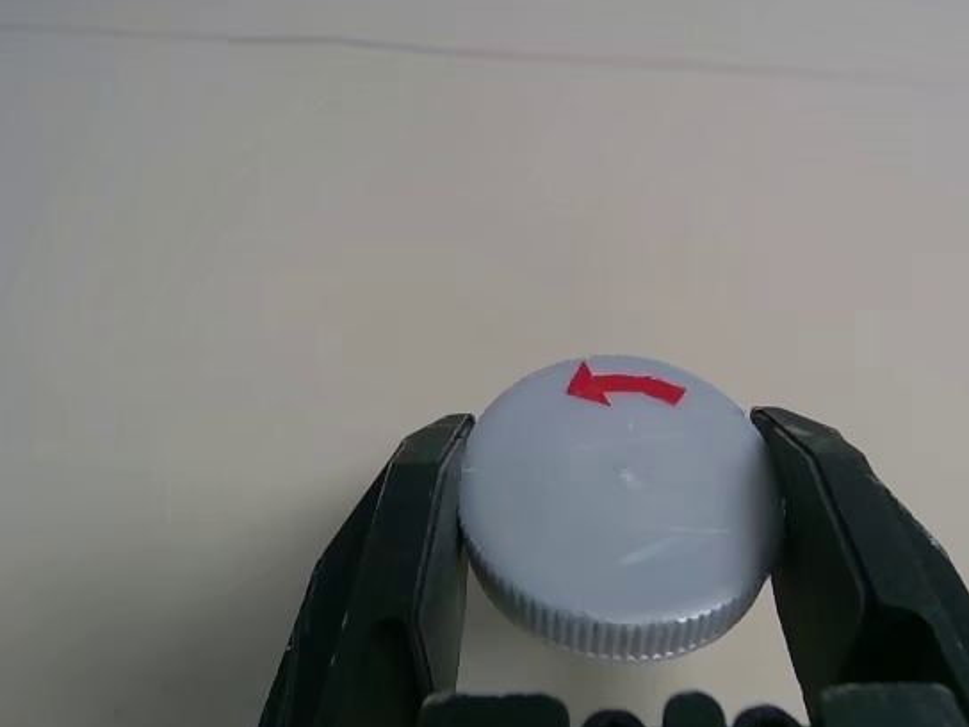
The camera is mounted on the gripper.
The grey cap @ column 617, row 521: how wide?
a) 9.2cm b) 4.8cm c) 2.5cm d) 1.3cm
b) 4.8cm
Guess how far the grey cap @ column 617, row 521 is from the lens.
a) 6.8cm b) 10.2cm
b) 10.2cm
